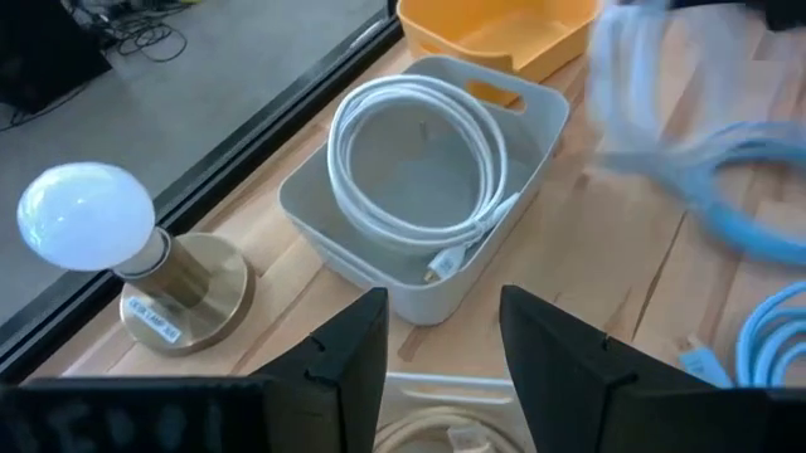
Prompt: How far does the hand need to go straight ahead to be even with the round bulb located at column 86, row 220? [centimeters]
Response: ~9.6 centimeters

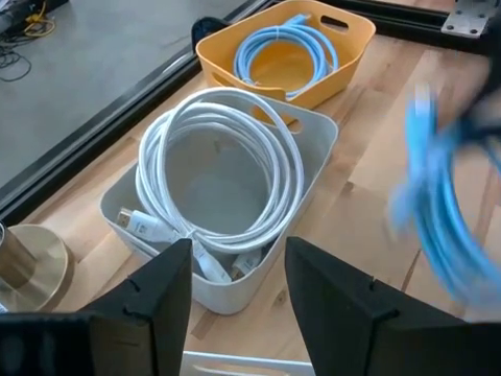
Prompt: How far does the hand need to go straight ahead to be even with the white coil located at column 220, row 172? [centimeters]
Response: ~27.8 centimeters

